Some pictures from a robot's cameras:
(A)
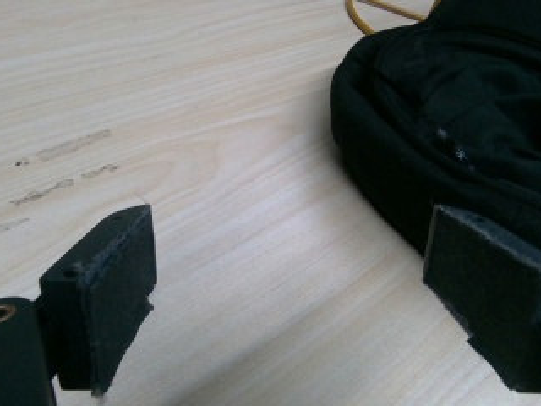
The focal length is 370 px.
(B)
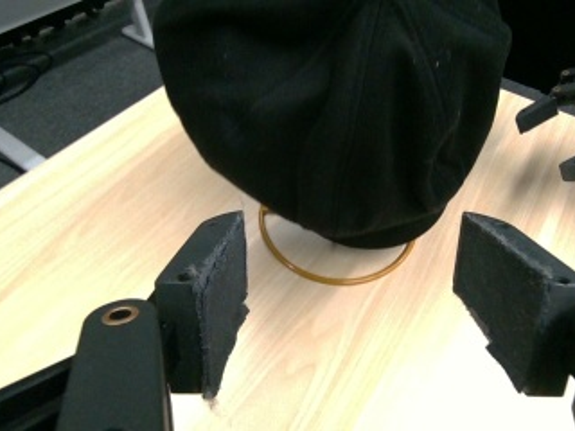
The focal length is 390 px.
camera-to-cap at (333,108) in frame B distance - 190 millimeters
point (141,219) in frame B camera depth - 399 millimeters
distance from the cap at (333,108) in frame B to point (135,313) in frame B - 149 millimeters
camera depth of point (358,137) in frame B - 193 millimeters
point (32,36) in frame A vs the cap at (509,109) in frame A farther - Point (32,36) in frame A
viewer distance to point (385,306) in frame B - 336 millimeters
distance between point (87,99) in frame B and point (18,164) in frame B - 390 millimeters
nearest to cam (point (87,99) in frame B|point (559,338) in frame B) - Point (559,338) in frame B
